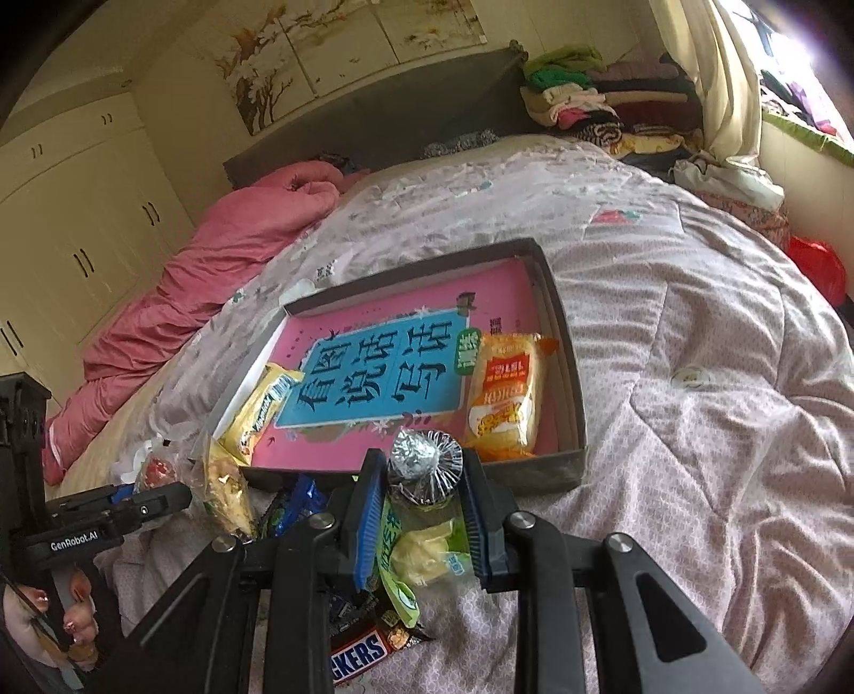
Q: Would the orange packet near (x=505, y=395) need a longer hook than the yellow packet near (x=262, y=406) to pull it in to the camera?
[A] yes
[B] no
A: [B] no
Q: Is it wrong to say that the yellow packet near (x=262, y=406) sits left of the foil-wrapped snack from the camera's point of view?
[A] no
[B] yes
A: [A] no
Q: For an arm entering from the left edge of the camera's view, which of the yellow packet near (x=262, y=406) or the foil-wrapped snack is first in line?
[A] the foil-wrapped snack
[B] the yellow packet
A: [B] the yellow packet
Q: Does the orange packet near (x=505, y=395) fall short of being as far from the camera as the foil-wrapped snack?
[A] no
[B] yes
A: [A] no
